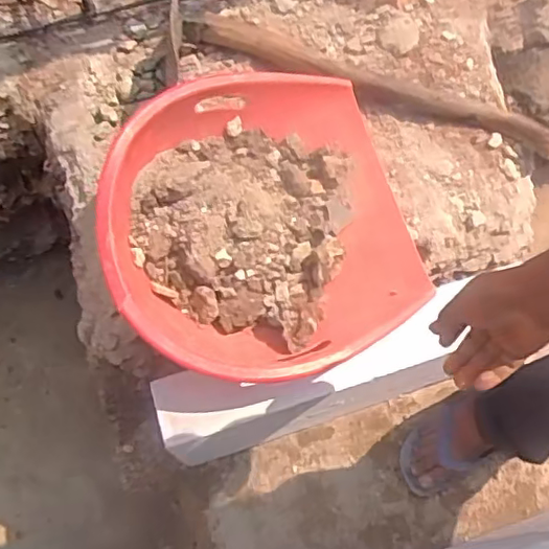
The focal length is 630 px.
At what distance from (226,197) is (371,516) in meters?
0.59

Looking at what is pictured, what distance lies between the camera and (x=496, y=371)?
64.5cm

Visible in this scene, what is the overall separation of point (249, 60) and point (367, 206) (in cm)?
35.1

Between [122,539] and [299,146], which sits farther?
[122,539]

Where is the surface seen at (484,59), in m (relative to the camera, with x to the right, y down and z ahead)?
(0.384, -0.394, 1.127)

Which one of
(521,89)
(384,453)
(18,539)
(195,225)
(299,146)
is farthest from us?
(18,539)

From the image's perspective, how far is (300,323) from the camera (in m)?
0.86

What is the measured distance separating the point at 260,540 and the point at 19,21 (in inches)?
40.06

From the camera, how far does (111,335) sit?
0.99 meters

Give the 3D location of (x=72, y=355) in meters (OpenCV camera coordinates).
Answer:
(-0.586, 0.233, 1.875)

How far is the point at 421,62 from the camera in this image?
3.634 ft

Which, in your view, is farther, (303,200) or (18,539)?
(18,539)

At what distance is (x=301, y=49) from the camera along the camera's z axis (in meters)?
1.10

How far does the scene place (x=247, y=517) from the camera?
1.08 meters

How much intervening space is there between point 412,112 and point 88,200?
0.57 meters

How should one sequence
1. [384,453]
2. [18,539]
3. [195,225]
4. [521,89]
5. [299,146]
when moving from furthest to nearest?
1. [18,539]
2. [521,89]
3. [384,453]
4. [299,146]
5. [195,225]

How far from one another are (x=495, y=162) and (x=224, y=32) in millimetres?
510

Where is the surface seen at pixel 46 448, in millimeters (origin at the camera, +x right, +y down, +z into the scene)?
(-628, 478, 1790)

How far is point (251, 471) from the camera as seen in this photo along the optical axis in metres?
1.10

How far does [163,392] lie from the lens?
3.065 feet

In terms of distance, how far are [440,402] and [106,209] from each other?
655 mm

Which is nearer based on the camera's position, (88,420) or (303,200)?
(303,200)

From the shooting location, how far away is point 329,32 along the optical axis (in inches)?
44.45
